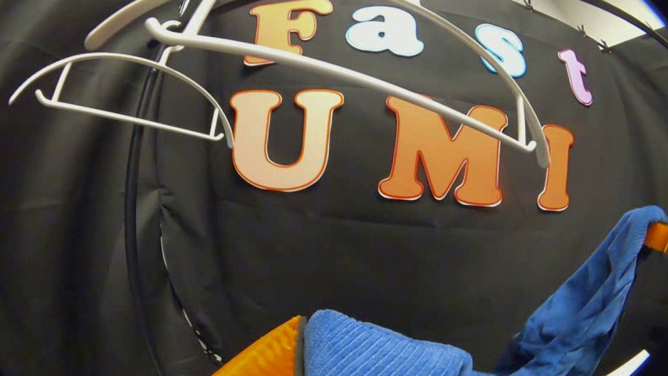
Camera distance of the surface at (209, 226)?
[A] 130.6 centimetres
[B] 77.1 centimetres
B
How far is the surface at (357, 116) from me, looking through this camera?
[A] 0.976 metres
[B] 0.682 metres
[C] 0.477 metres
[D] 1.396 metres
B
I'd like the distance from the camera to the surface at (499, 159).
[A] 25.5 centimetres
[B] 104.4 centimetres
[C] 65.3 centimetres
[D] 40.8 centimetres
C
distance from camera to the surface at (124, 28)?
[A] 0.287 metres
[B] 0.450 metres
B
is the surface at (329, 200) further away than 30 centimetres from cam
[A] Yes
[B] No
A
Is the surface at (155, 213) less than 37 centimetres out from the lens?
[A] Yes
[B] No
B
